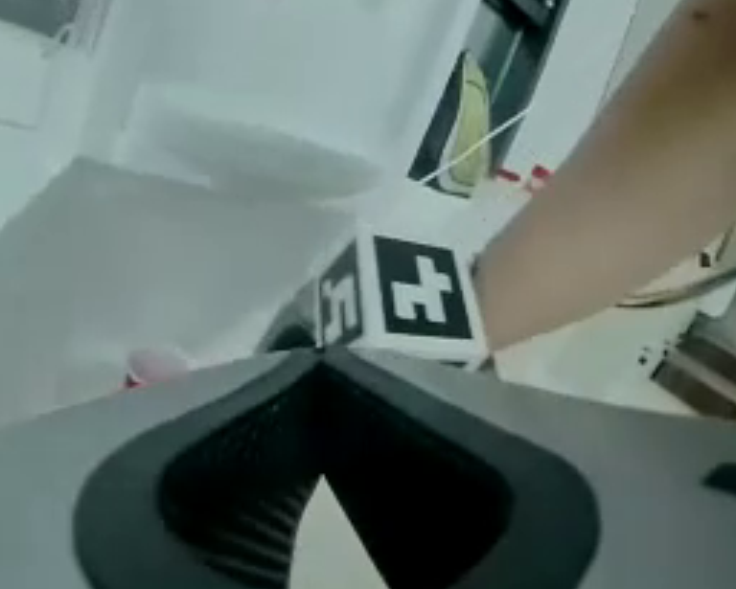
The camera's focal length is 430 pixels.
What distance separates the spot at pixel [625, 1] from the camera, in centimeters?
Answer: approximately 109.8 cm
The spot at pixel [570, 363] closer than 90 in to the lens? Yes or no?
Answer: yes
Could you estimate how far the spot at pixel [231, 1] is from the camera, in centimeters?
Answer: approximately 23.4 cm
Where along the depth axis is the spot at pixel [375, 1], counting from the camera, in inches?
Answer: approximately 11.7 in
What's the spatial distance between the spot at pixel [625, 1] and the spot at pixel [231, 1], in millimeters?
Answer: approximately 1461 mm
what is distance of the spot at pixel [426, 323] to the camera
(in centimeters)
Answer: approximately 20.2 cm
